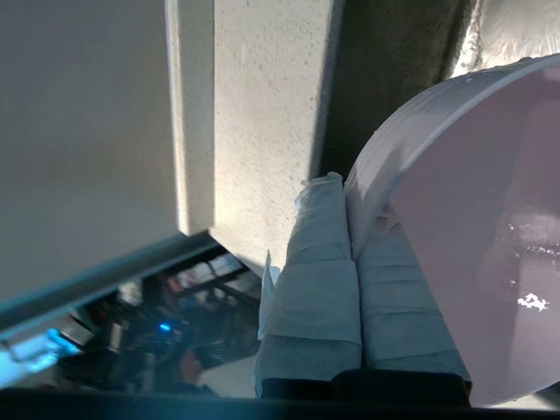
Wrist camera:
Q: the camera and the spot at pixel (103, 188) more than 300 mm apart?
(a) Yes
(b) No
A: a
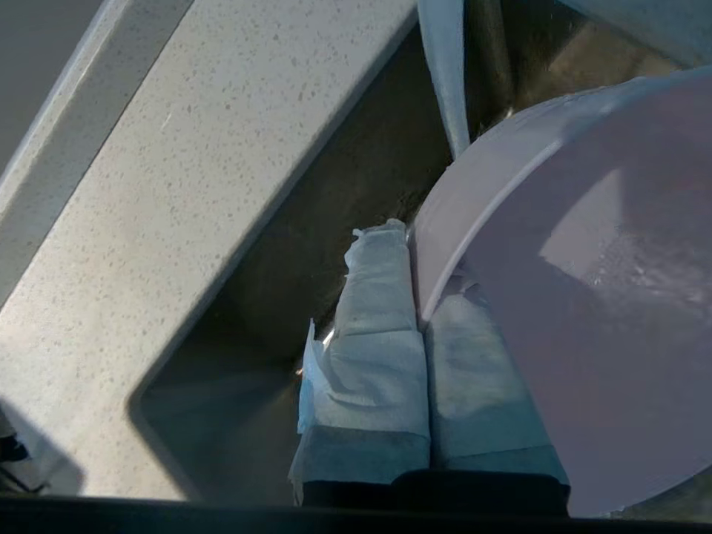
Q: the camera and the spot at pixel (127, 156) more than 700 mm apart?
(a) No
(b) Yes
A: a
